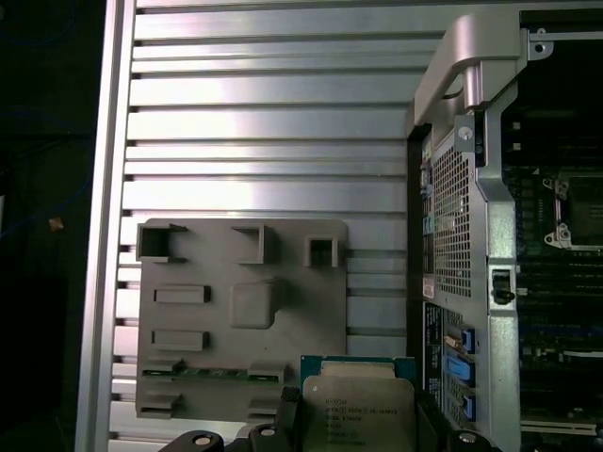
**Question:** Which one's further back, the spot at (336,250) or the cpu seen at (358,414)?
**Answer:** spot at (336,250)

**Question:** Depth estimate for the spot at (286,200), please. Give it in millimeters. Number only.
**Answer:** 399

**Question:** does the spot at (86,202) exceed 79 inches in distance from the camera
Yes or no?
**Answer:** No

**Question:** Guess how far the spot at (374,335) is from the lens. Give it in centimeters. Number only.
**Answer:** 37.9

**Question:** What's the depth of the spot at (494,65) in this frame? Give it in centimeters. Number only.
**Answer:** 22.5

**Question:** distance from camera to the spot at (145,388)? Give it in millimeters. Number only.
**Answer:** 385

